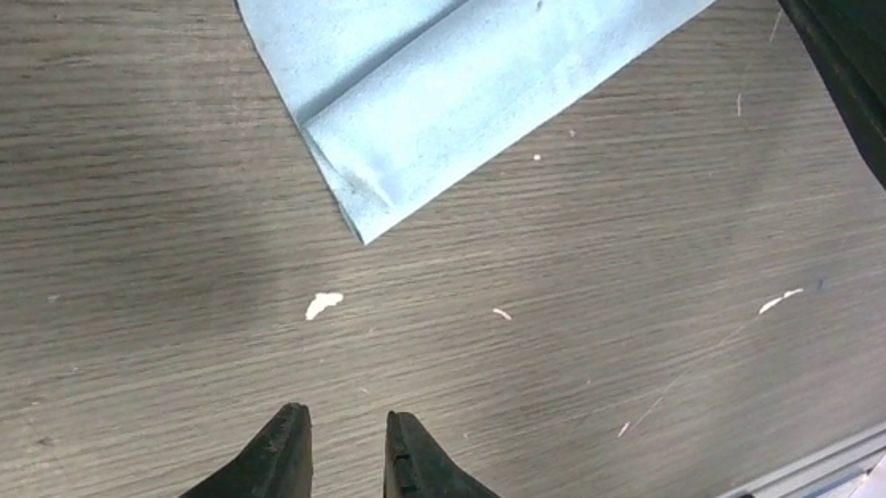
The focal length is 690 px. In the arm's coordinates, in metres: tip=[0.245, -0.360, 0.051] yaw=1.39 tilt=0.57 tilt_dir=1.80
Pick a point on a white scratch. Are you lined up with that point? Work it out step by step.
White scratch: pixel (325, 299)
Going straight down, the gripper lands at: (276, 338)
Error right in the image ≈ 0.014 m
Error up in the image ≈ 0.008 m
Image right, in the arm's axes = (cos(yaw), sin(yaw)) = (cos(1.39), sin(1.39)) = (0.180, 0.984)
Image up, in the arm's axes = (-sin(yaw), cos(yaw)) = (-0.984, 0.180)
Move = error right × image right + error up × image up = 0.014 × (0.180, 0.984) + 0.008 × (-0.984, 0.180) = (-0.005, 0.015) m
Target = tip + move = (0.245, -0.360) + (-0.005, 0.015) = (0.240, -0.345) m
Distance to move = √((-0.005)² + 0.015²) = 0.016 m
Lined up (within 0.02 m)? 0.016 < 0.02, so yes
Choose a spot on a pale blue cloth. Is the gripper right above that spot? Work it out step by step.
Pale blue cloth: pixel (428, 53)
Going straight down, the gripper lands at: (276, 338)
Error right in the image ≈ 0.038 m
Error up in the image ≈ 0.065 m
Image right, in the arm's axes = (cos(yaw), sin(yaw)) = (cos(1.39), sin(1.39)) = (0.180, 0.984)
Image up, in the arm's axes = (-sin(yaw), cos(yaw)) = (-0.984, 0.180)
Move = error right × image right + error up × image up = 0.038 × (0.180, 0.984) + 0.065 × (-0.984, 0.180) = (-0.057, 0.049) m
Target = tip + move = (0.245, -0.360) + (-0.057, 0.049) = (0.188, -0.311) m
Distance to move = √((-0.057)² + 0.049²) = 0.075 m
Lined up (within 0.02 m)? 0.075 ≥ 0.02, so no
